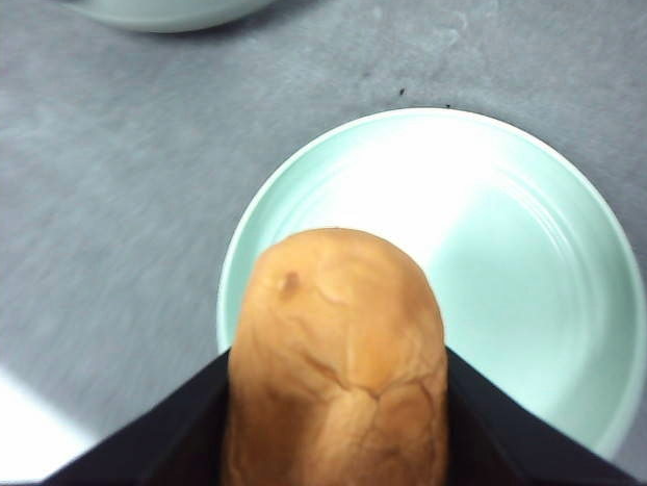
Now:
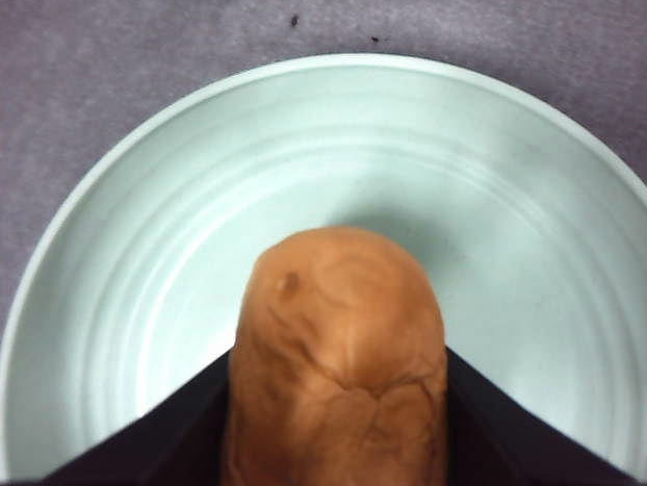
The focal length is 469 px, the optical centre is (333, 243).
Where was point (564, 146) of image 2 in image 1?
[553, 166]
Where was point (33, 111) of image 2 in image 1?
[243, 126]
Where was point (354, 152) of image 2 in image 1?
[433, 163]
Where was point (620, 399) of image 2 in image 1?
[582, 315]
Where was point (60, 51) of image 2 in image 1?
[263, 95]
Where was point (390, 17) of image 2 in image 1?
[458, 94]
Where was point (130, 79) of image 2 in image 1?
[303, 114]
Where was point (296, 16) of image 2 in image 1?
[404, 89]
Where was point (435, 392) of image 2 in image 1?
on the gripper
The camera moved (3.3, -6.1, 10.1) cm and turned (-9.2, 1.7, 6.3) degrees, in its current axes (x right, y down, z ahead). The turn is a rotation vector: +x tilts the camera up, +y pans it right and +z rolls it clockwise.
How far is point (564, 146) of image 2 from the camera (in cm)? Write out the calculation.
Same point in image 1: (553, 166)
Lens distortion: small
Without the rotation = (553, 166) rotated by (9.2, -1.7, -6.3) degrees = (531, 63)
Disparity in y = 63 - 146 = -83 px
Pixels from centre = 63 - 243 = -180 px
Depth = (focal length * move down - pixels from centre * move ahead) / disparity = (469 * (-6.1) - (-180) * 10.1) / (-83) = (-2860.9 - (-1818)) / (-83) = -1042.9 / (-83) = 12.6 cm
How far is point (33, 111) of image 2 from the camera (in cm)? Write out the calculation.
Same point in image 1: (243, 126)
Lens distortion: small
Without the rotation = (243, 126) rotated by (9.2, -1.7, -6.3) degrees = (206, 53)
Disparity in x = 206 - 33 = 173 px
Pixels from centre = 206 - 333 = -127 px
Depth = (focal length * move right - pixels from centre * move ahead) / disparity = (469 * 3.3 - (-127) * 10.1) / 173 = (1547.7 - (-1282.7)) / 173 = 2830.4 / 173 = 16.4 cm
